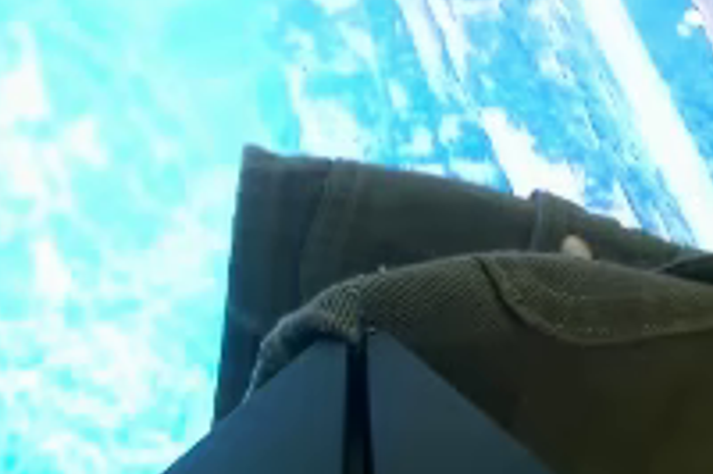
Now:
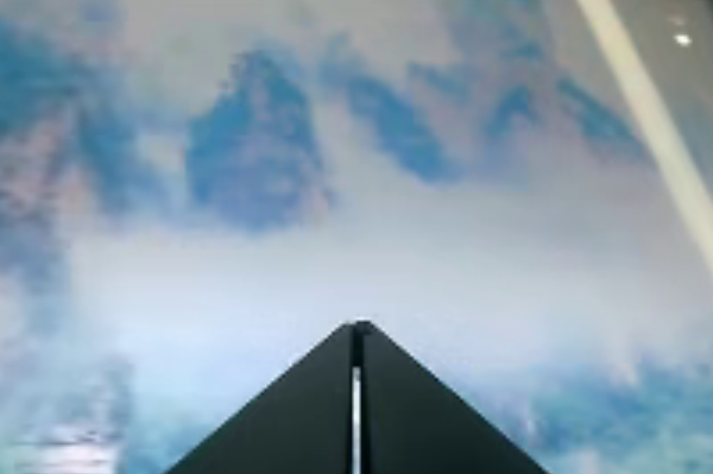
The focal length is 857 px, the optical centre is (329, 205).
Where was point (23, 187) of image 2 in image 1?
out of view
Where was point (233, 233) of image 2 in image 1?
out of view
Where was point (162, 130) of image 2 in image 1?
out of view
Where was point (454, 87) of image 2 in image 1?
out of view
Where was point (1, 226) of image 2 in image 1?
out of view
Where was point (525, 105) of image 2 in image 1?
out of view
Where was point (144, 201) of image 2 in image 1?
out of view
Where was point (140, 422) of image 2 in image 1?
out of view
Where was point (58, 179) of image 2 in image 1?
out of view
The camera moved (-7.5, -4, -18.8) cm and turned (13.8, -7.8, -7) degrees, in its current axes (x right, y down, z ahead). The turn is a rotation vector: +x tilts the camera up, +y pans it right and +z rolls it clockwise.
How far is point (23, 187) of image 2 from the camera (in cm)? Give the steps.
Same point in image 1: out of view, so can't triangulate
Depth by eye ≈ 64.5 cm
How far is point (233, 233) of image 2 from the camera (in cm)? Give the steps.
Same point in image 1: out of view, so can't triangulate
Depth by eye ≈ 64.9 cm
